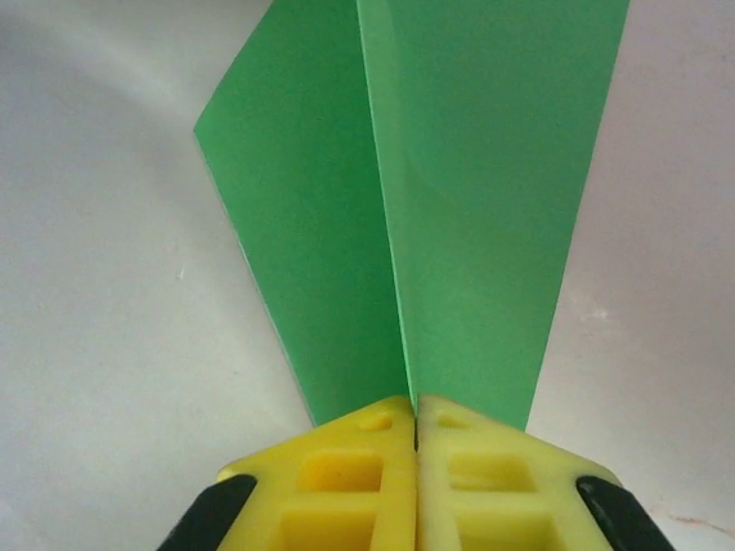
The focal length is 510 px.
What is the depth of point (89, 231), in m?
0.114
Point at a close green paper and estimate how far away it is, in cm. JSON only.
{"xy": [487, 32], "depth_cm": 14.6}
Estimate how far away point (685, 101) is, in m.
0.147
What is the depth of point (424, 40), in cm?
14.2
